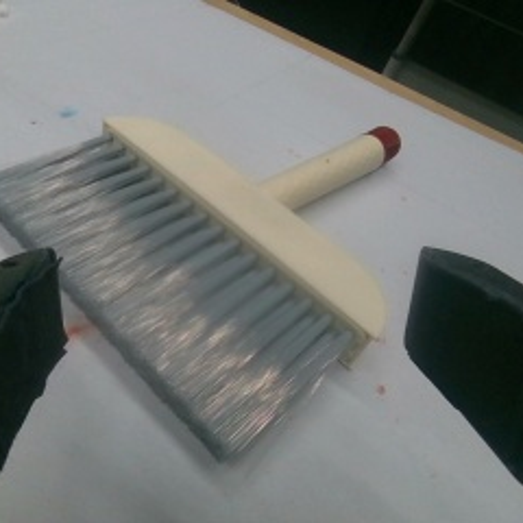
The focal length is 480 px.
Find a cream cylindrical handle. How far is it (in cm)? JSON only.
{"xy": [343, 164], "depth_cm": 26.1}
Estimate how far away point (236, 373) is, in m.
0.157
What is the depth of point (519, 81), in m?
1.369
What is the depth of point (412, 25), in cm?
144.1
